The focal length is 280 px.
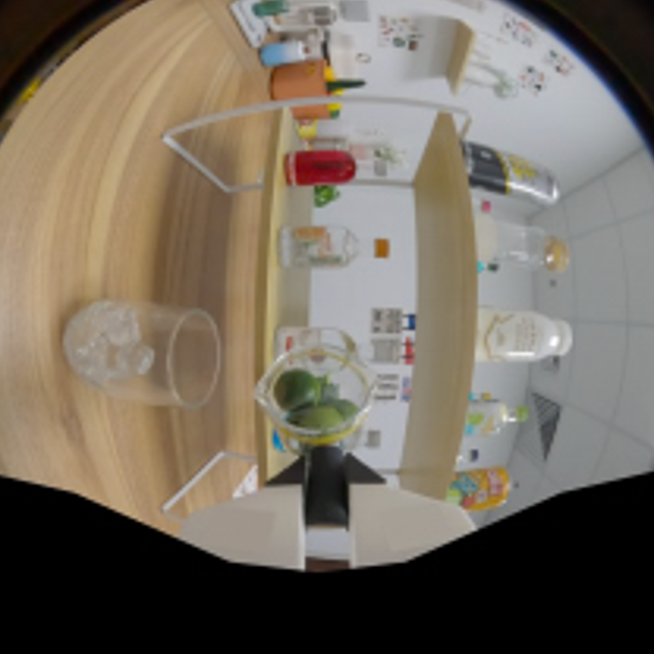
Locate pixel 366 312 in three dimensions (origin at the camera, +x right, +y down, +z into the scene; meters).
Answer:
(0.294, -0.105, 2.034)

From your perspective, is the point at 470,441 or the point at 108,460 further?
the point at 470,441

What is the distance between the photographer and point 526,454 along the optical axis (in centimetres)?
171.5

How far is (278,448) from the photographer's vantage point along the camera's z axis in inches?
9.57

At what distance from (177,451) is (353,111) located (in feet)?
4.714

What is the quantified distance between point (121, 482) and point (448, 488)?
333mm

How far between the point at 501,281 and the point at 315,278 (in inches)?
60.12

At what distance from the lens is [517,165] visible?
0.194 meters

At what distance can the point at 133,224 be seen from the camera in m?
0.221

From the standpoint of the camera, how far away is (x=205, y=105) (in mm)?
287

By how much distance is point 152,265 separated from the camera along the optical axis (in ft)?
0.868

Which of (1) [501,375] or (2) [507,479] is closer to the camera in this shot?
(2) [507,479]

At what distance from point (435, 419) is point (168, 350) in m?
0.248

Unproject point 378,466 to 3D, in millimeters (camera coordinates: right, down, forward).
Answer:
(446, 1181, 2081)

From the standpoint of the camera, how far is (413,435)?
344 mm

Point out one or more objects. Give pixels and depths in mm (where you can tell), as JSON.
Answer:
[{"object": "two-tier shelf", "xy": [438, 256], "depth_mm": 274}, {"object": "wooden counter", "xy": [92, 193]}, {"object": "wooden table", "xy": [77, 209]}]

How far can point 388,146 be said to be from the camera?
1249 mm

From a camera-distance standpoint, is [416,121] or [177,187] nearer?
[177,187]
